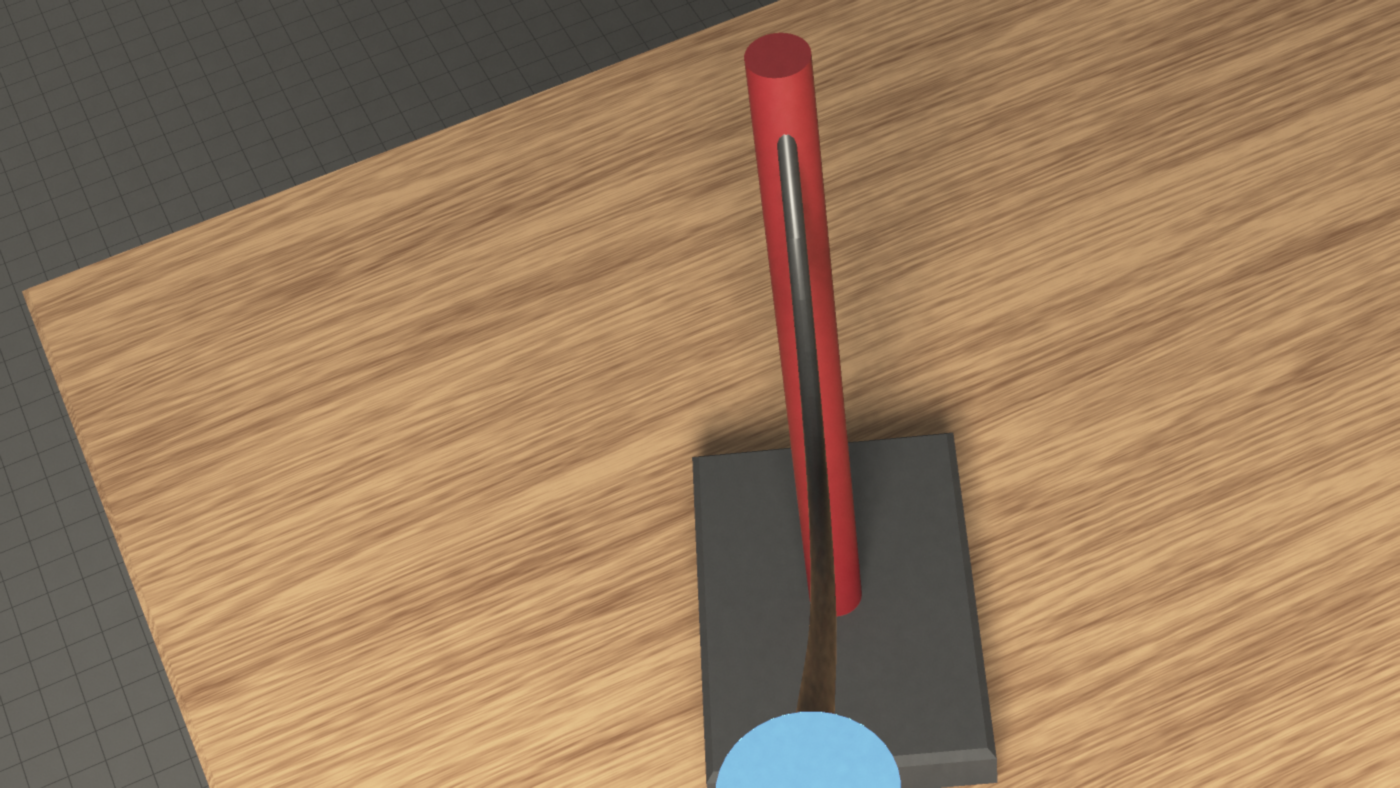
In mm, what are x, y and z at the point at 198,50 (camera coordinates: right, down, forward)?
(-395, -270, 1954)

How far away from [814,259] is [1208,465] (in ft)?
0.596

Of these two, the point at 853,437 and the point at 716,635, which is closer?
the point at 716,635

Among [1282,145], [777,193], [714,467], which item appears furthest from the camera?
[1282,145]

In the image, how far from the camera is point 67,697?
1.560 meters

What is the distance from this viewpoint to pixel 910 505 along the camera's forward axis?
2.124ft

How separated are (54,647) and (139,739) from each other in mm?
99

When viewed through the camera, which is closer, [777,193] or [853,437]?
[777,193]

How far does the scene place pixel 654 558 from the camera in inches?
26.13

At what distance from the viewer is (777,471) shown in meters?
0.659

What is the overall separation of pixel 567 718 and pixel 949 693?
0.099 metres

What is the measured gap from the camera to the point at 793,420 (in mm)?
572

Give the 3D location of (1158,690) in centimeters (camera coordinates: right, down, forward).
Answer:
(11.4, 7.4, 62.0)

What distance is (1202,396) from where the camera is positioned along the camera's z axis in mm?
680

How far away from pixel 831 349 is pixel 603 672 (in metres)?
0.132

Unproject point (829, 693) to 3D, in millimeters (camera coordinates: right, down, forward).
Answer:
(14, 33, 273)

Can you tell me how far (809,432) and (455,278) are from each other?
0.268 m

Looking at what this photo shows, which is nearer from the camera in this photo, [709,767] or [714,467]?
[709,767]

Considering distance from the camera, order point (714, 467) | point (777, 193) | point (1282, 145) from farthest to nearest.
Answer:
point (1282, 145) > point (714, 467) > point (777, 193)

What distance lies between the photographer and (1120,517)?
2.153ft

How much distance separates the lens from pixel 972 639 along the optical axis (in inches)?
24.33

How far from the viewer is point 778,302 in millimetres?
542
